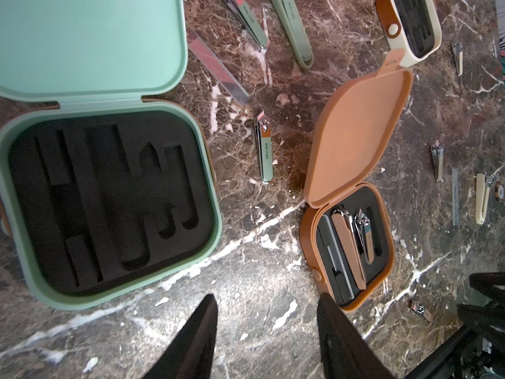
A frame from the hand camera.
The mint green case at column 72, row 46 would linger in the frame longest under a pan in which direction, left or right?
left
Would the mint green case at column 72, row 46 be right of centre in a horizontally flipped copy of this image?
yes
